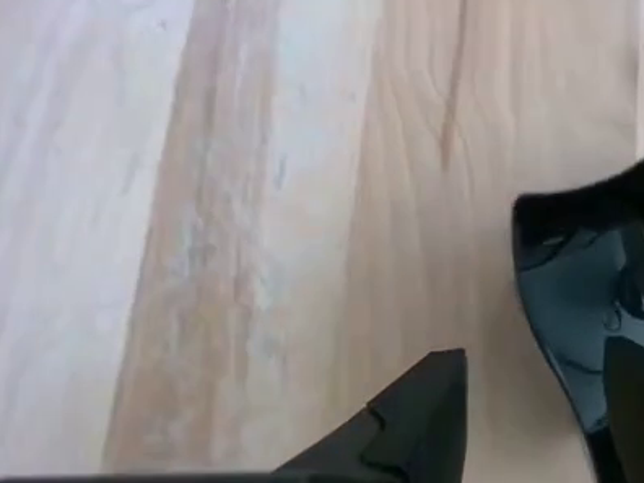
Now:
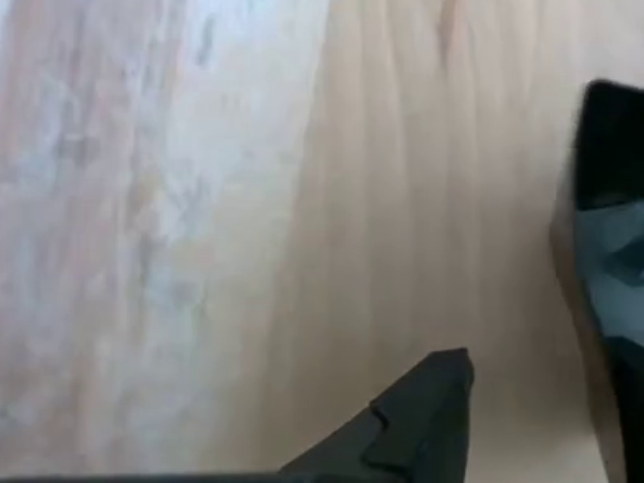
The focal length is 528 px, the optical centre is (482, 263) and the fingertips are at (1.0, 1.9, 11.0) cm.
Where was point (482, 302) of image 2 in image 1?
[482, 336]
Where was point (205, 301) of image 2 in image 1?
[286, 349]
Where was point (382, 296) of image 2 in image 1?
[409, 337]
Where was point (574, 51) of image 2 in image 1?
[544, 144]
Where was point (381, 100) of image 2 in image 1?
[401, 198]
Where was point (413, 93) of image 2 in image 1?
[424, 189]
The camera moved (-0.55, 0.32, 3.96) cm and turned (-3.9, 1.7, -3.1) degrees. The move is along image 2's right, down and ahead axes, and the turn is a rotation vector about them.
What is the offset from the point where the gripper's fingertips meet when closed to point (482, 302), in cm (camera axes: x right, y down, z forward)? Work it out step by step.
In image 1: (482, 336)
Lens distortion: small
With the camera's turn undone = (482, 336) rotated by (3.9, -1.7, 3.1) degrees = (463, 299)
Disparity in x = 463 - 482 = -19 px
Pixels from centre = 463 - 482 = -19 px
Depth = (focal length * move right - pixels from centre * move ahead) / disparity = (528 * (-0.55) - (-19) * 3.96) / (-19) = (-290.4 - (-75.24)) / (-19) = -215.16 / (-19) = 11.3 cm
Right of the camera = (x - centre x) * depth / focal length = (482 - 482) * 11.3 / 528 = 0.0 cm
Down from the camera = (y - centre y) * depth / focal length = (302 - 263) * 11.3 / 528 = 0.8 cm
From the fingertips = (right, down, depth) - fingertips = (0.0, 0.8, 11.3) - (1.0, 1.9, 11.0) = (-1.0, -1.1, 0.3) cm
Would the fingertips close on that exact spot? maybe
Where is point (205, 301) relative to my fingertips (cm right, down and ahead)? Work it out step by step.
In image 1: (286, 349)
Lens distortion: small
With the camera's turn undone = (286, 349) rotated by (3.9, -1.7, 3.1) degrees = (266, 302)
Disparity in x = 266 - 205 = 61 px
Pixels from centre = 266 - 482 = -216 px
Depth = (focal length * move right - pixels from centre * move ahead) / disparity = (528 * (-0.55) - (-216) * 3.96) / 61 = (-290.4 - (-855.36)) / 61 = 564.96 / 61 = 9.3 cm
Right of the camera = (x - centre x) * depth / focal length = (205 - 482) * 9.3 / 528 = -4.9 cm
Down from the camera = (y - centre y) * depth / focal length = (301 - 263) * 9.3 / 528 = 0.7 cm
From the fingertips = (right, down, depth) - fingertips = (-4.9, 0.7, 9.3) - (1.0, 1.9, 11.0) = (-5.9, -1.2, -1.7) cm
Would the fingertips close on that exact spot? no
